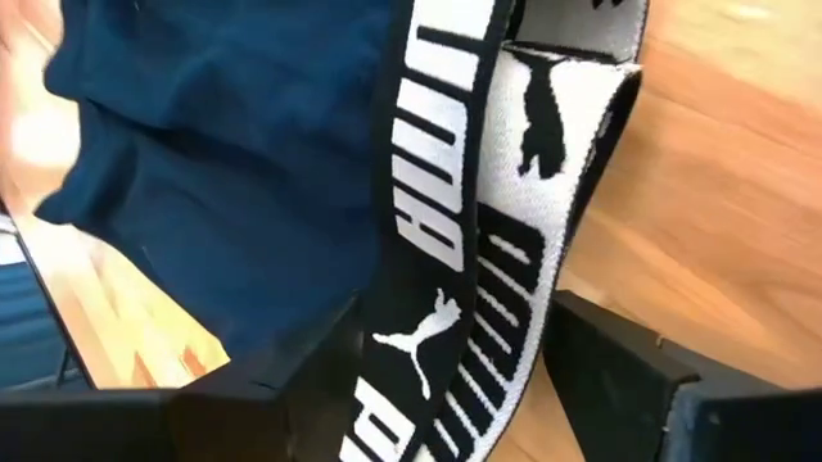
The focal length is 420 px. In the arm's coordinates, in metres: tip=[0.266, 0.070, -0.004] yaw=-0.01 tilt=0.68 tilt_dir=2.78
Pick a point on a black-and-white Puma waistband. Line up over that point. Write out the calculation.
Black-and-white Puma waistband: at (475, 257)
Going straight down, the gripper lands at: (457, 303)
Offset right in the image ≈ 0.011 m
Offset up in the image ≈ 0.015 m
Image right, in the arm's axes = (cos(yaw), sin(yaw)) = (cos(-0.01), sin(-0.01)) = (1.000, -0.010)
Image up, in the arm's axes = (-sin(yaw), cos(yaw)) = (0.010, 1.000)
Move = offset right · image right + offset up · image up = 0.011 · (1.000, -0.010) + 0.015 · (0.010, 1.000) = (0.011, 0.015) m
New position = tip + move = (0.266, 0.070) + (0.011, 0.015) = (0.277, 0.085) m
Distance to move = √(0.011² + 0.015²) = 0.019 m
Lined up before the move (within 0.02 m)? 0.019 < 0.02, so yes
